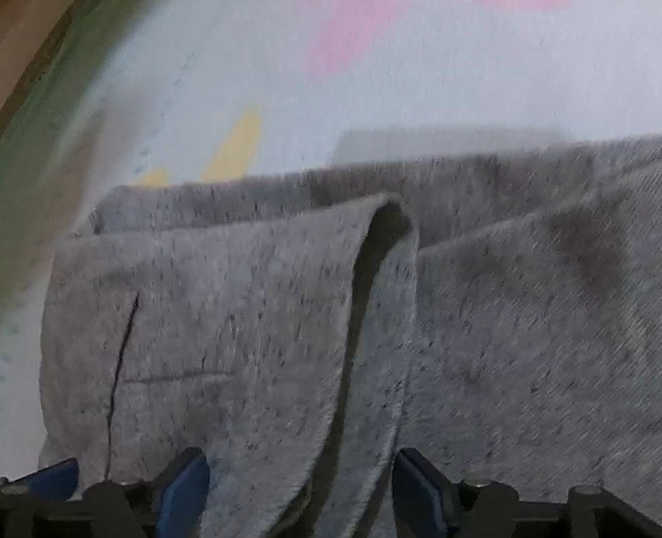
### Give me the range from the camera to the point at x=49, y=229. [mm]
About 413mm

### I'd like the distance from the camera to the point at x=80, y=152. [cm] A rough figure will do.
About 45cm

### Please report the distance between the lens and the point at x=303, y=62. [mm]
About 277mm

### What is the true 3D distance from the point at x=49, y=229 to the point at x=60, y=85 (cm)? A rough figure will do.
About 39cm

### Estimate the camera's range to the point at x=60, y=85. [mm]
About 666mm

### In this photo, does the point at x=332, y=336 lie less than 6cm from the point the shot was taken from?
No

